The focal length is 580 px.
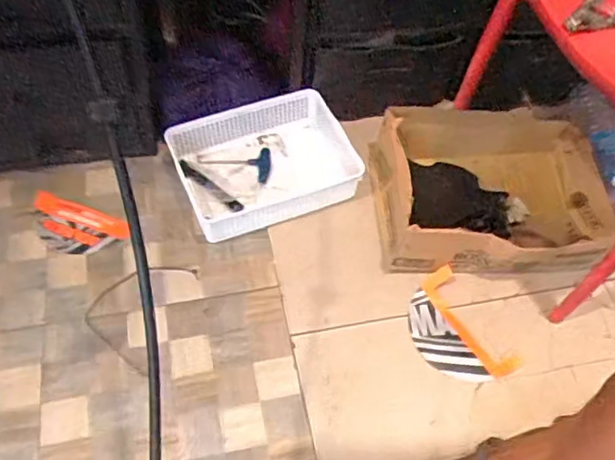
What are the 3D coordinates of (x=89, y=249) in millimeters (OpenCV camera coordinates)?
(-393, 36, 1045)

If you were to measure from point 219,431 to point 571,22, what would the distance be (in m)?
0.780

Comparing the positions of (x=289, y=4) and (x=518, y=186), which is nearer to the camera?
(x=289, y=4)

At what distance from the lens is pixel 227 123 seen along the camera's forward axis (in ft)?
3.815

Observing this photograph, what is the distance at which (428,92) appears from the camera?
133.3cm

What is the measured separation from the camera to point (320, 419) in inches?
36.00

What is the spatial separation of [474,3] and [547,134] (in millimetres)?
305

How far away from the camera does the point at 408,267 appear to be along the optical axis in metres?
1.050

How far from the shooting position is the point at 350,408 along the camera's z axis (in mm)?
931

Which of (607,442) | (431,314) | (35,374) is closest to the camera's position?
(607,442)

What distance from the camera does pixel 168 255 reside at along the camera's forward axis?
1.061 m

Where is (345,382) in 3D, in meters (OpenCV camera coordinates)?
(0.062, 0.251, 0.953)

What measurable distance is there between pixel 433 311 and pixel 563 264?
0.272m

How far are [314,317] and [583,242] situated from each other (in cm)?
48.2

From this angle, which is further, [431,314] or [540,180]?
[540,180]

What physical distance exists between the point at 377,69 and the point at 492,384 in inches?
26.25

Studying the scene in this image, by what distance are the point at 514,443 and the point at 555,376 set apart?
0.552 ft

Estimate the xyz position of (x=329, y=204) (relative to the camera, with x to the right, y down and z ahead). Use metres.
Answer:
(0.044, -0.050, 1.136)

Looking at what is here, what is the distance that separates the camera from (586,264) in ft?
3.522

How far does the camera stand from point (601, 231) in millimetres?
1022

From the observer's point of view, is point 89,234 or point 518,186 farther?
point 518,186

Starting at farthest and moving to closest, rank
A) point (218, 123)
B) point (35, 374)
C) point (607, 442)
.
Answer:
point (218, 123), point (35, 374), point (607, 442)

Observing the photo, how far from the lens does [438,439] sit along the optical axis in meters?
0.913
